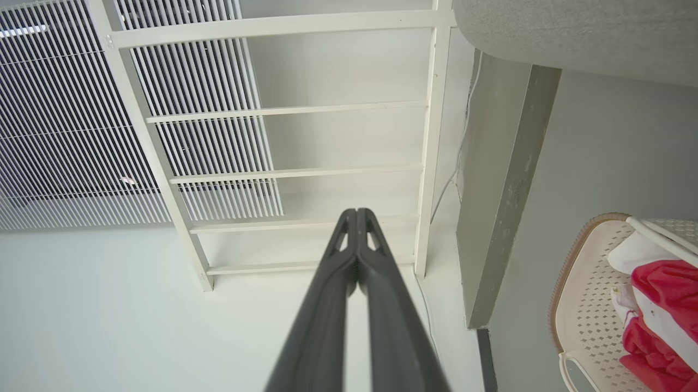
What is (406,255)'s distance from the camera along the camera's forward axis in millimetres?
1019

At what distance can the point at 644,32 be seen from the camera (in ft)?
0.45

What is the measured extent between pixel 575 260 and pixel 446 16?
0.60 metres

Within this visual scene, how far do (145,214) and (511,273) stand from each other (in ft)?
4.50

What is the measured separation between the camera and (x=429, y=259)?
1045mm

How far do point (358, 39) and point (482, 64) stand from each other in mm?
392

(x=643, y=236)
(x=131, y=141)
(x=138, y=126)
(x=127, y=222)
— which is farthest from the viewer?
(x=127, y=222)

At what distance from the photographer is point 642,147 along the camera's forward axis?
1.337 ft

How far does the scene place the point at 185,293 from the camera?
3.364 feet

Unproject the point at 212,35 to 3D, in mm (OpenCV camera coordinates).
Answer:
(-345, -398, 656)

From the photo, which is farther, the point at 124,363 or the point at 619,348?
the point at 124,363

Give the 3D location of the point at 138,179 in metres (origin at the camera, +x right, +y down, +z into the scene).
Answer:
(-0.804, -0.050, 0.987)

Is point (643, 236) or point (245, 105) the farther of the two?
point (245, 105)

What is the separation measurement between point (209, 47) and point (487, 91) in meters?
0.78

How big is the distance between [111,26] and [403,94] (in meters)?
0.85

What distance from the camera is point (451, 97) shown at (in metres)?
0.93

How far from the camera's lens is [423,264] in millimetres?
1000

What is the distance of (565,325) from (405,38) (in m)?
0.86

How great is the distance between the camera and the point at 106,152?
91.8 cm

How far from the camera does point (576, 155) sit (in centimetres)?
54.5

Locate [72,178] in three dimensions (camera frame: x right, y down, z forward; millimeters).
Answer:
(-1065, -55, 972)

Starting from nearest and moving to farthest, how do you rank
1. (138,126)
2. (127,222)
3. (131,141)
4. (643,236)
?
(643,236) < (138,126) < (131,141) < (127,222)
